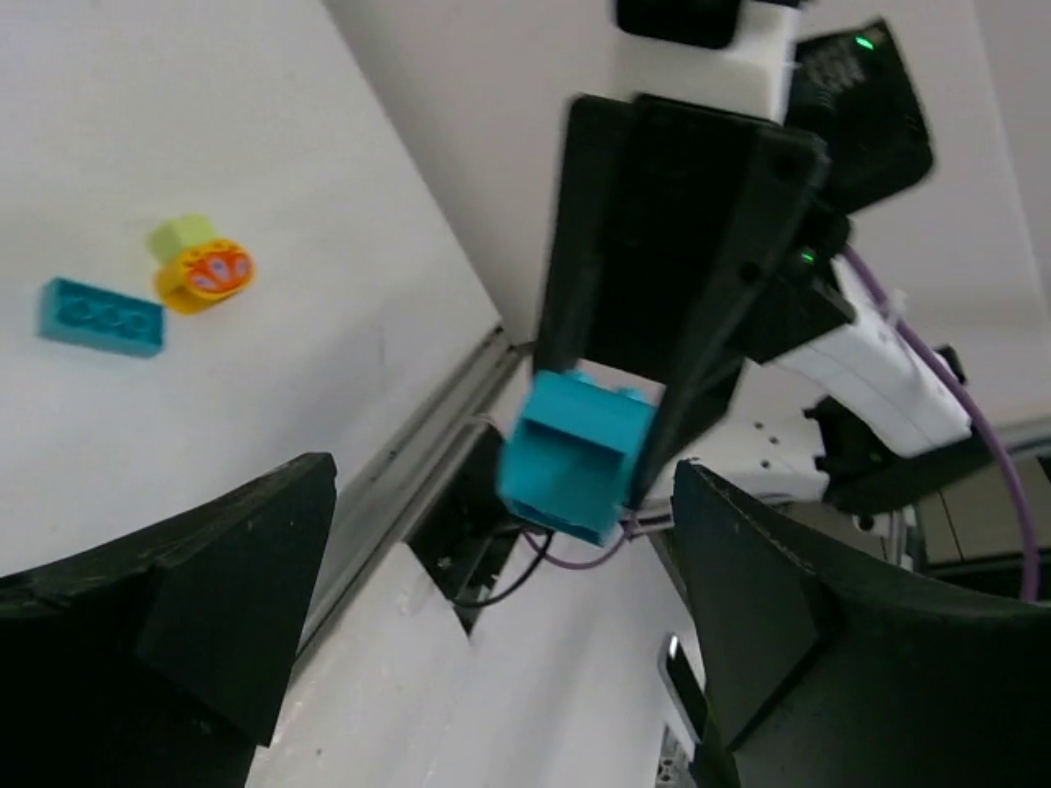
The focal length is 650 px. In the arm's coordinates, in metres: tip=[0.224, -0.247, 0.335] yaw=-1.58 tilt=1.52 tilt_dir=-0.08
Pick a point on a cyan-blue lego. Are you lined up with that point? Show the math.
Cyan-blue lego: at (570, 452)
Spot straight below the gripper: left of the picture
Error right in the picture: about 0.035 m
Error up in the picture: about 0.022 m
Picture right, in the arm's axes = (cos(yaw), sin(yaw)) = (cos(-1.58), sin(-1.58)) = (-0.009, -1.000)
Picture up, in the arm's axes = (-sin(yaw), cos(yaw)) = (1.000, -0.009)
Move = error right * picture right + error up * picture up = 0.035 * (-0.009, -1.000) + 0.022 * (1.000, -0.009) = (0.022, -0.035) m
Target = tip + move = (0.224, -0.247) + (0.022, -0.035) = (0.246, -0.282) m
Length of the move = sqrt(0.022^2 + (-0.035)^2) = 0.041 m
Lined up (within 0.02 m)? 0.041 >= 0.02, so no
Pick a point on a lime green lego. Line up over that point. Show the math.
Lime green lego: at (191, 230)
Spot straight below the gripper: left of the picture
Error right in the picture: about 0.002 m
Error up in the picture: about 0.276 m
Picture right, in the arm's axes = (cos(yaw), sin(yaw)) = (cos(-1.58), sin(-1.58)) = (-0.009, -1.000)
Picture up, in the arm's axes = (-sin(yaw), cos(yaw)) = (1.000, -0.009)
Move = error right * picture right + error up * picture up = 0.002 * (-0.009, -1.000) + 0.276 * (1.000, -0.009) = (0.276, -0.004) m
Target = tip + move = (0.224, -0.247) + (0.276, -0.004) = (0.500, -0.251) m
Length of the move = sqrt(0.276^2 + (-0.004)^2) = 0.276 m
Lined up before the move (within 0.02 m)? 0.276 >= 0.02, so no
